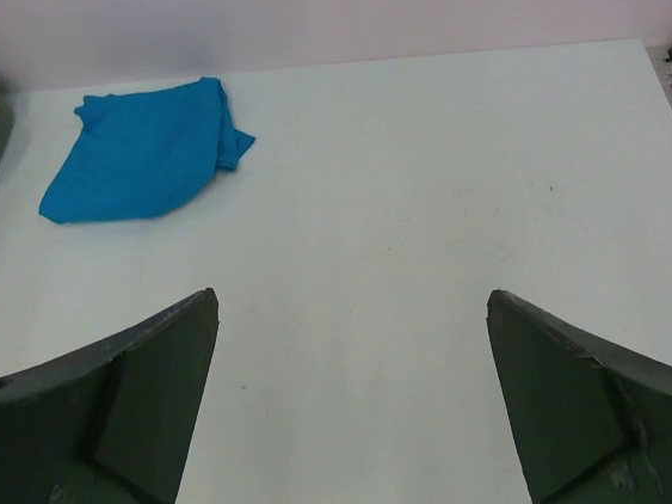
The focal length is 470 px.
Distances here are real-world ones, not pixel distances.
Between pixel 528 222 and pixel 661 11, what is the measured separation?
0.361 meters

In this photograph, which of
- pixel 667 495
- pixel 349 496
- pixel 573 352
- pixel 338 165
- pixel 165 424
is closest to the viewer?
pixel 667 495

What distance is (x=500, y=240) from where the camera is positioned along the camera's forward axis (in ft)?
1.678

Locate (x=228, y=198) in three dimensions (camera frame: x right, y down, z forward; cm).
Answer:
(-13.2, -6.6, 58.3)

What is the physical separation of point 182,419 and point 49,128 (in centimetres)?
70.7

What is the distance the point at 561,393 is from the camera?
95 mm

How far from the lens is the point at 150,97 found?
0.632 metres

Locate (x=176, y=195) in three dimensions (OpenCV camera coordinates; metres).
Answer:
(-0.190, -0.067, 0.561)

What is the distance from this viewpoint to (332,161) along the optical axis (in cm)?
58.9

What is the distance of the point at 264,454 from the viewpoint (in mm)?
444

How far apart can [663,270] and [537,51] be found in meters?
0.344

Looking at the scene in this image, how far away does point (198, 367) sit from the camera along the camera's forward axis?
0.134 meters

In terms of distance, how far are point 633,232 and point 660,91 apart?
22.2cm

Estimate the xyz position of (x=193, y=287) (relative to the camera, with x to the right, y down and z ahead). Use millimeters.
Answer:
(-160, 40, 535)

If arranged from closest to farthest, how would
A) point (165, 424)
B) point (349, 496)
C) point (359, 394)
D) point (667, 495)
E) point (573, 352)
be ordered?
point (667, 495), point (573, 352), point (165, 424), point (349, 496), point (359, 394)

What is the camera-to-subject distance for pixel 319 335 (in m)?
0.489

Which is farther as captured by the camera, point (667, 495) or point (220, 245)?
point (220, 245)

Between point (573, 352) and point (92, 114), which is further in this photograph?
point (92, 114)

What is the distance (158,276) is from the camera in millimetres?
546

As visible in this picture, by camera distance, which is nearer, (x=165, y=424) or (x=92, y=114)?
(x=165, y=424)

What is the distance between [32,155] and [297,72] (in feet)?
1.272

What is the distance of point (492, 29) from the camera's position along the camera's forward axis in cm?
61.6

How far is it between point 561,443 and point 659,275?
476mm
